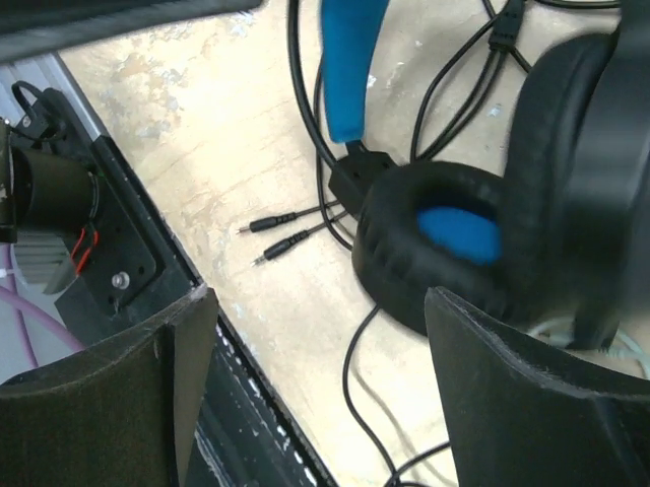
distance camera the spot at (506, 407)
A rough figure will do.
0.08 meters
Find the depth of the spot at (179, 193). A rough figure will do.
0.34 meters
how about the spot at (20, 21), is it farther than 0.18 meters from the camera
no
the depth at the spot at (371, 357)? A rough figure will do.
0.29 meters
